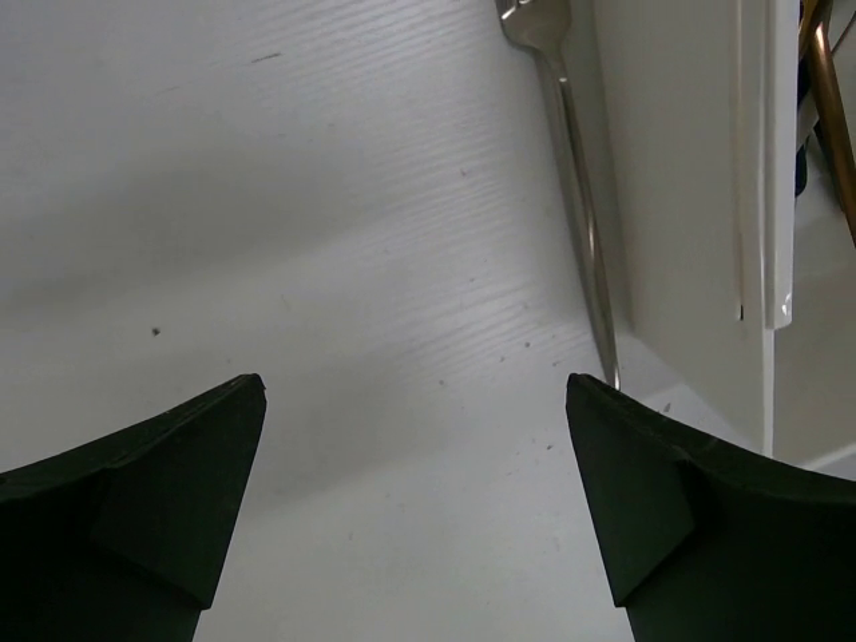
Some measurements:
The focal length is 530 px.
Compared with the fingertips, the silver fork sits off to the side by 4.5 cm to the right.
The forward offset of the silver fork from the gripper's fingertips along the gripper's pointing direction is 12.8 cm.
